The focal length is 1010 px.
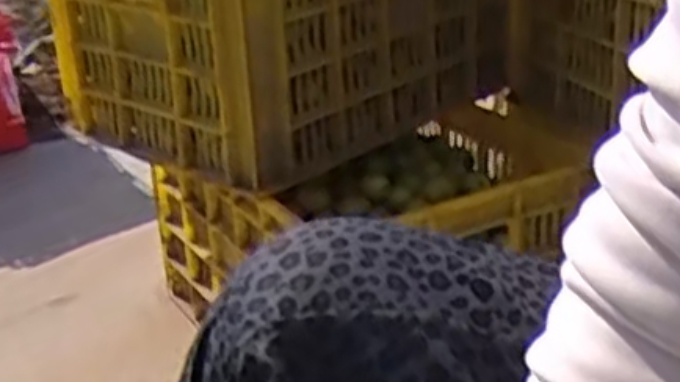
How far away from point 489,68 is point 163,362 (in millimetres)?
571

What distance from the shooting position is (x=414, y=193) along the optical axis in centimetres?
126.2

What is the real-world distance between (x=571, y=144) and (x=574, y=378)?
0.897m

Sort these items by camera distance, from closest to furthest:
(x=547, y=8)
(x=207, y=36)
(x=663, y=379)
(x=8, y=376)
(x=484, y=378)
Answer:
(x=663, y=379)
(x=484, y=378)
(x=207, y=36)
(x=547, y=8)
(x=8, y=376)

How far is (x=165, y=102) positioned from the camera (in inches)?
44.81

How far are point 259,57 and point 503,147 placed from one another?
40.6 centimetres

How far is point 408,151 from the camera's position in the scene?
130.8cm

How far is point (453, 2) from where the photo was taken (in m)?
1.222

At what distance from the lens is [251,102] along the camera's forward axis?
1.041 meters

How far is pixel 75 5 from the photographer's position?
3.922ft

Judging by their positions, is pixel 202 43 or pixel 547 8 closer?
pixel 202 43

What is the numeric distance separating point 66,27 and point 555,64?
0.599m

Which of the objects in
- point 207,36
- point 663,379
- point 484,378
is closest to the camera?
point 663,379

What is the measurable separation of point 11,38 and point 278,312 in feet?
7.266

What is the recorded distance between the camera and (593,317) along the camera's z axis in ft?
1.100

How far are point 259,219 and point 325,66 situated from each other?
0.181 metres

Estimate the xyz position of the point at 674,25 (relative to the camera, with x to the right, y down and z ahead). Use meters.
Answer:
(0.102, -0.050, 0.305)

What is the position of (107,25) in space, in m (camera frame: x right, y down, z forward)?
(-0.267, -0.190, 1.154)

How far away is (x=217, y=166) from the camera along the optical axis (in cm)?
111.1

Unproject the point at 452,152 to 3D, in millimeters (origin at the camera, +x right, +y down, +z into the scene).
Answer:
(148, -51, 1331)

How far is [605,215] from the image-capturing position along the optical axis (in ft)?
1.113

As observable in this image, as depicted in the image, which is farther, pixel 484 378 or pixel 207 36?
pixel 207 36
